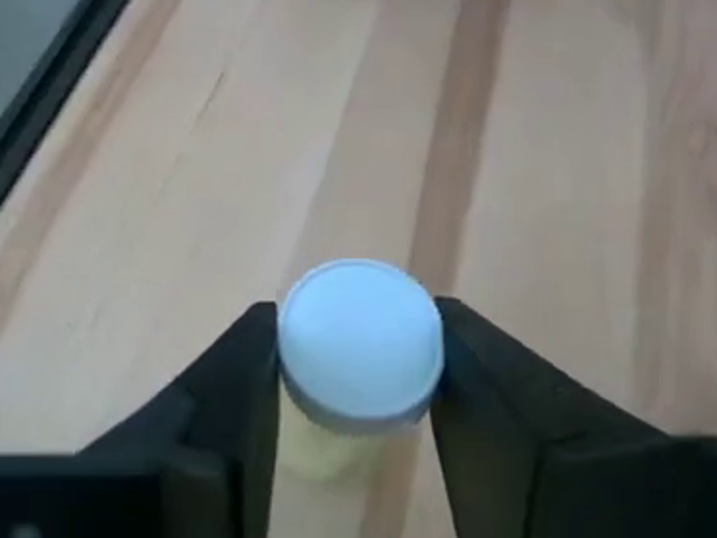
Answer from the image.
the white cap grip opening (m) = 0.024
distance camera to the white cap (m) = 0.096
